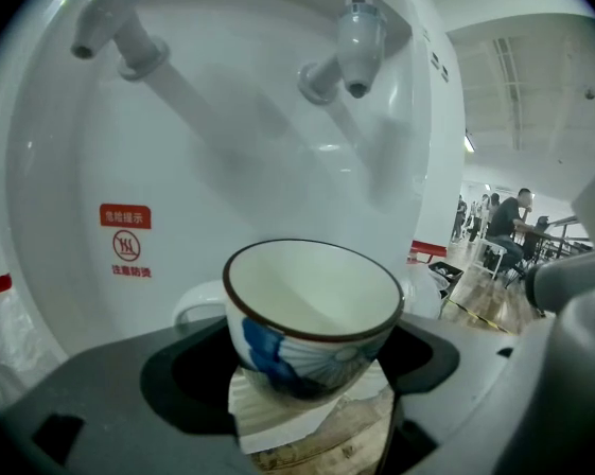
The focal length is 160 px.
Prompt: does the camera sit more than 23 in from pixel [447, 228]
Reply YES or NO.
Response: YES

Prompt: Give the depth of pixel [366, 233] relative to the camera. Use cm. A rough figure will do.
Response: Pixel [366, 233] sits about 11 cm away.

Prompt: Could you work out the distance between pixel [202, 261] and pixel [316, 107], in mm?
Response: The distance is about 106 mm.

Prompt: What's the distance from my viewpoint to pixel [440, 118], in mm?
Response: 494 mm.

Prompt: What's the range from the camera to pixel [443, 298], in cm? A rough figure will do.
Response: Around 59 cm.

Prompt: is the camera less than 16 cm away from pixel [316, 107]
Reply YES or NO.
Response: YES

